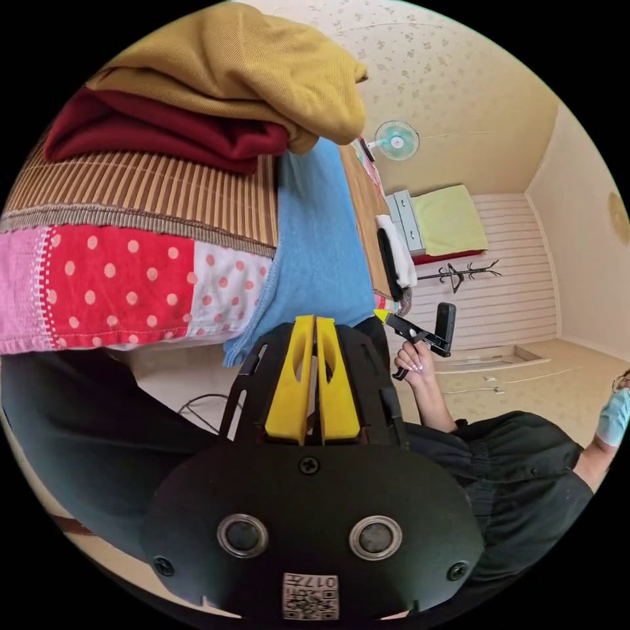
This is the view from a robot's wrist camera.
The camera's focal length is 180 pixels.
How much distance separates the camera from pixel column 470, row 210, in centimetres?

I'd estimate 181.6 cm.

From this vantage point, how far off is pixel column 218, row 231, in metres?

Approximately 0.164 m.

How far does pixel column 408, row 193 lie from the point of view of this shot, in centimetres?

It's about 215.3 cm away.

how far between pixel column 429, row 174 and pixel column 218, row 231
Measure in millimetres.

Estimated: 2991 mm.

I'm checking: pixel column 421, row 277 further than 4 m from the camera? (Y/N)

N

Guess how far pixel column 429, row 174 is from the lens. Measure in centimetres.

Its depth is about 177.9 cm.

